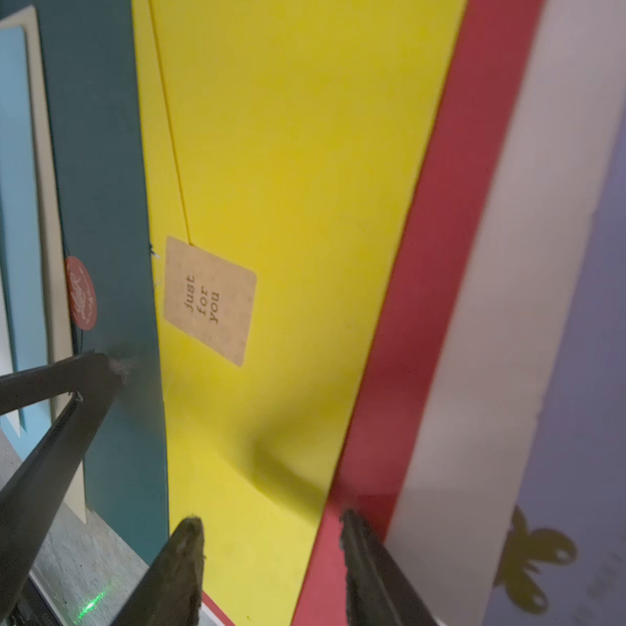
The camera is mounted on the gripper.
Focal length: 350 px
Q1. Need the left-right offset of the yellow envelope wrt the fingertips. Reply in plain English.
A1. From here, 0.4 cm to the right.

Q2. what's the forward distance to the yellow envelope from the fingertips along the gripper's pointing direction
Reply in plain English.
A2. The yellow envelope is 2.9 cm ahead.

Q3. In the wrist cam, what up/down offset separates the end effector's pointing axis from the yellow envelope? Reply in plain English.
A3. Around 9.7 cm up, I think.

